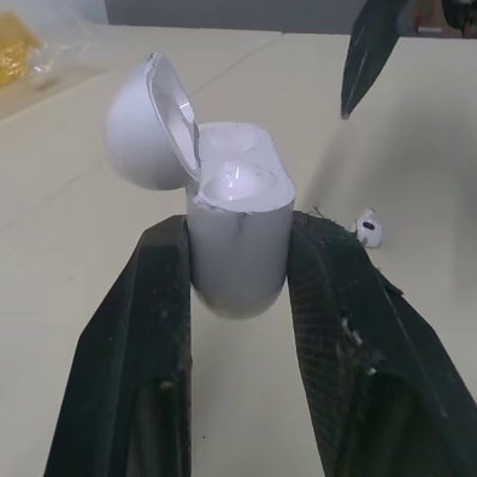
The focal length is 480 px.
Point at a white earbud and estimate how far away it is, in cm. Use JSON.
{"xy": [366, 229], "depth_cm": 23.9}
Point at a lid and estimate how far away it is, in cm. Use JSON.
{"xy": [153, 134], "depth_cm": 8.2}
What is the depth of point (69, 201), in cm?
30.9
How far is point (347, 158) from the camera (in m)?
0.32
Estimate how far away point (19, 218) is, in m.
0.30
